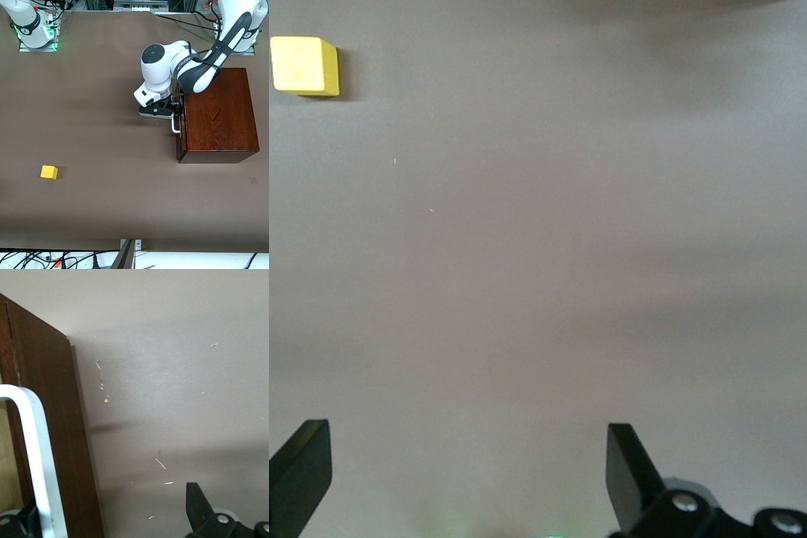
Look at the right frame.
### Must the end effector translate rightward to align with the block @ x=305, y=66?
no

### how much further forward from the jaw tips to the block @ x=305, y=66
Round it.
32 cm

